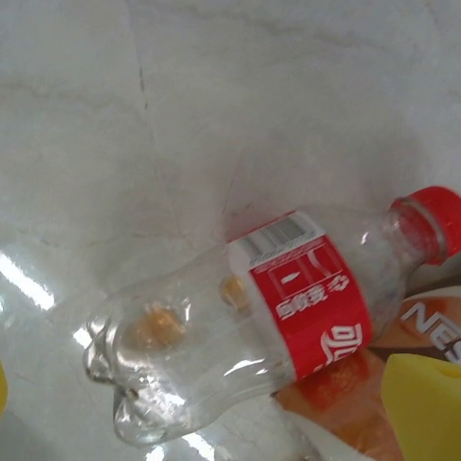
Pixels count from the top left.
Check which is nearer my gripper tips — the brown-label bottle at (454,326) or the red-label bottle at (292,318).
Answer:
The red-label bottle
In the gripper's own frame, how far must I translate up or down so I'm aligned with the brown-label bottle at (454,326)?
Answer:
Down by 2.8 cm
